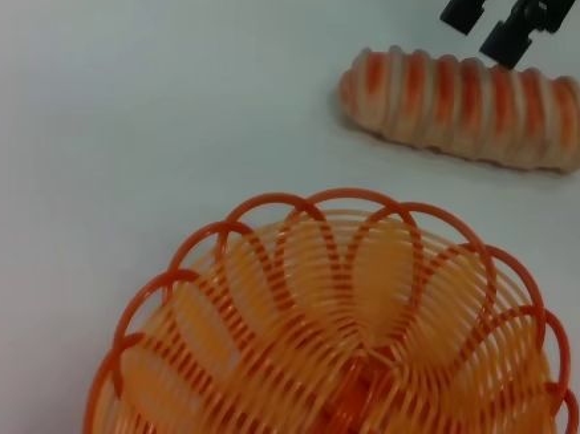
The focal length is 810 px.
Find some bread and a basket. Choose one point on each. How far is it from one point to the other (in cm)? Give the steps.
Bread: pixel (477, 109), depth ≈ 39.0 cm
Basket: pixel (337, 329), depth ≈ 28.6 cm
Gap in the image plane ≈ 10.9 cm
Depth gap = 39.0 - 28.6 = 10.4 cm
Straight-line distance = √(gap in the image plane² + depth gap²) = √(10.9² + 10.4²) = 15.1 cm
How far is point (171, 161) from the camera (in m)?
0.369
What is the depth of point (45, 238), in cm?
31.6
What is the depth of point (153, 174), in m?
0.359
